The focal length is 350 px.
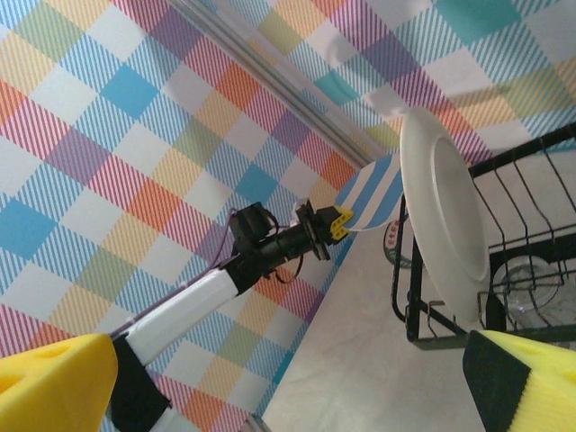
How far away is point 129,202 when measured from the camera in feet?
2.470

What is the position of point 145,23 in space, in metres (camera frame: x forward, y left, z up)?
(0.766, 0.303, 0.423)

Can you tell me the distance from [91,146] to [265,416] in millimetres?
713

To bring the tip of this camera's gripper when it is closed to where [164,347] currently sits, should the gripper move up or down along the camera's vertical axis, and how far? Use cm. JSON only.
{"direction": "down", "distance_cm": 14.9}

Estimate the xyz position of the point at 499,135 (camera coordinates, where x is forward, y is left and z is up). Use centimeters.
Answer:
(68.3, -41.9, 15.9)

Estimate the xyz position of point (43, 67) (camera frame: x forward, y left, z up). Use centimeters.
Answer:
(68.6, 47.0, 29.2)

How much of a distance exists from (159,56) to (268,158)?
0.337m

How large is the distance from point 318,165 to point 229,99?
28.7cm

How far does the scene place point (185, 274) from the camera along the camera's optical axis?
80.3 centimetres

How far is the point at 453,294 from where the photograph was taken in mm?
270

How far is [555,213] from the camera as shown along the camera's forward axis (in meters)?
0.559

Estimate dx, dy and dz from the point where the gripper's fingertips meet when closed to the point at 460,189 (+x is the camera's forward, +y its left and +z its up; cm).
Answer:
(23.3, -16.2, 6.1)

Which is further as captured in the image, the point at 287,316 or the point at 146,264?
the point at 287,316

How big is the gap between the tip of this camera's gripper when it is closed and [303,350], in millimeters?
811

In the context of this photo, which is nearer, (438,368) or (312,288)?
(438,368)

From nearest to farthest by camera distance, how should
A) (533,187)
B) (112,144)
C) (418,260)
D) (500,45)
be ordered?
(418,260), (500,45), (533,187), (112,144)

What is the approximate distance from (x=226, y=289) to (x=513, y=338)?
51.3 centimetres

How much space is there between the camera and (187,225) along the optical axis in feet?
2.645

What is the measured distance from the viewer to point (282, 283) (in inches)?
35.85

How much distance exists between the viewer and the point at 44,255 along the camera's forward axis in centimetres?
68.4

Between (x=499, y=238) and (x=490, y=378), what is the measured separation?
24.54 inches

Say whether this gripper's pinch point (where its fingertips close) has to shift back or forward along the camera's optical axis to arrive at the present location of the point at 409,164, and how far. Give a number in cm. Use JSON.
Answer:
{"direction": "forward", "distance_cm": 17.1}

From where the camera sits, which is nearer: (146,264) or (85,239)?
(85,239)

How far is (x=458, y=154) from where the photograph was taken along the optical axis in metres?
0.355

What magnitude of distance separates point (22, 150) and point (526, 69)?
890mm

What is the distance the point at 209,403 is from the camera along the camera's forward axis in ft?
2.706

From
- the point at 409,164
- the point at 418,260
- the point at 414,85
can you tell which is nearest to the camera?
the point at 409,164
